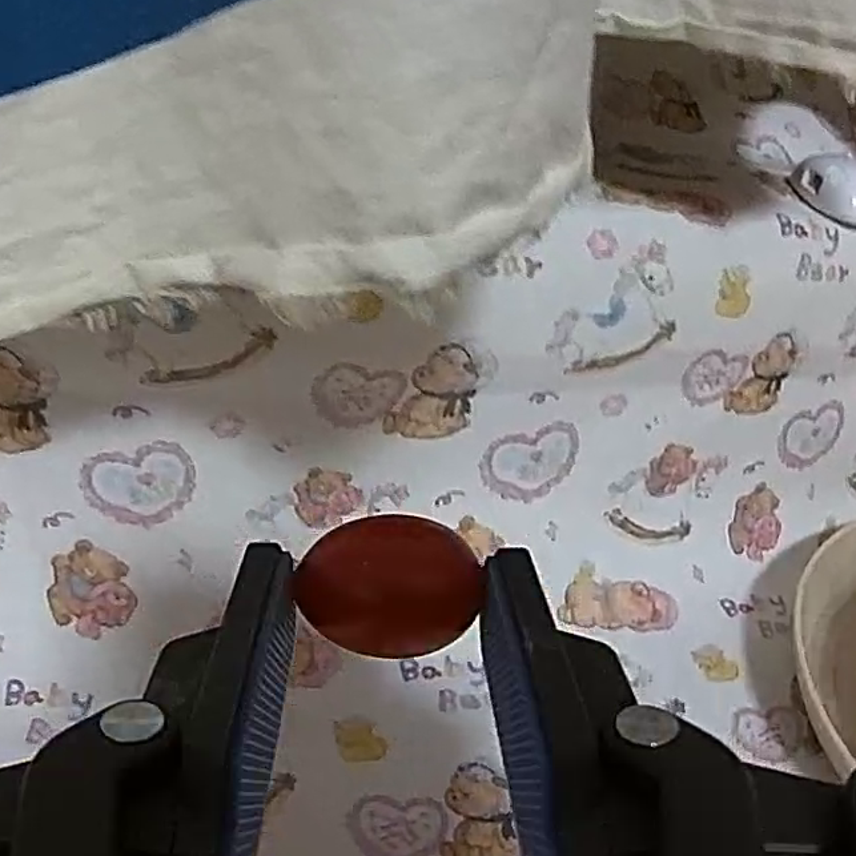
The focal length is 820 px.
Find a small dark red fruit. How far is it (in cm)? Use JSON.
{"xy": [385, 583], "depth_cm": 11.8}
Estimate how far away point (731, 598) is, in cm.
30.0
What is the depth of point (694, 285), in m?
0.26
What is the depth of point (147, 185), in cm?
14.2
